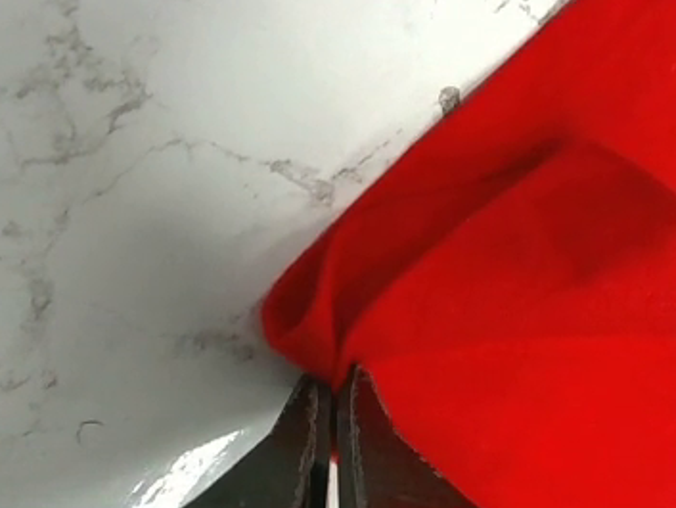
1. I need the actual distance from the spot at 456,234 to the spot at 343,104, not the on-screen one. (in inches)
1.6 inches.
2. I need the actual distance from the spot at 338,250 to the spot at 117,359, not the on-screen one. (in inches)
1.8 inches.
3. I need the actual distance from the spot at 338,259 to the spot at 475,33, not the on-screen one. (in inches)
2.1 inches.
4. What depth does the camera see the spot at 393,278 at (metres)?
0.155 metres.
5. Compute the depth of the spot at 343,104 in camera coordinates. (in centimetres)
14.0 centimetres.
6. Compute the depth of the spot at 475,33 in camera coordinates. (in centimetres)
15.5 centimetres.
